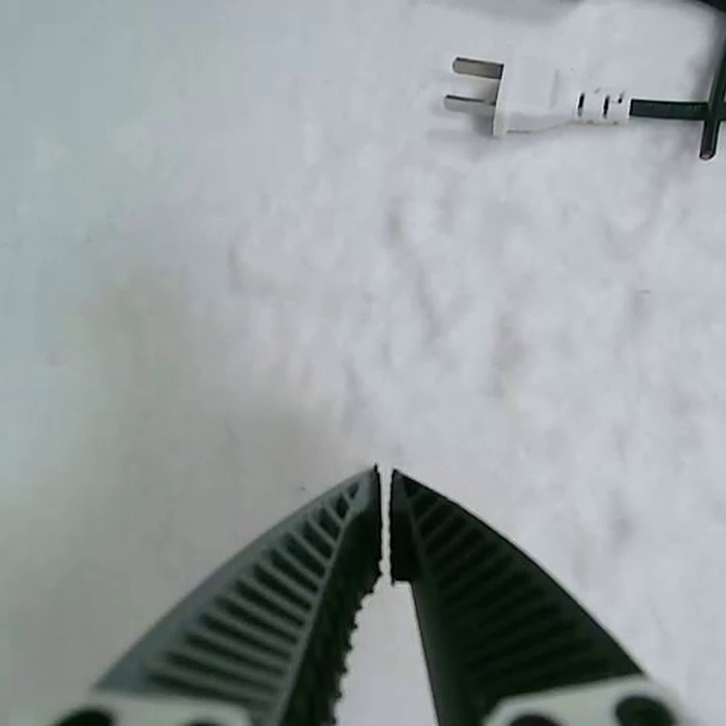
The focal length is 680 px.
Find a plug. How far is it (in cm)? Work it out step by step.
Position in the image: (533, 97)
Opposite edges: (445, 96), (628, 96)
Size in pixels = 628 - 445 = 183 px
Actual size ~ 5.3 cm
Depth = focal length * actual size / size in pixels = 680 * 5.3 / 183 = 19.7 cm
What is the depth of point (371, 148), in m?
0.209
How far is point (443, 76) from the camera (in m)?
0.212
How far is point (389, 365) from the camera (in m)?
0.189
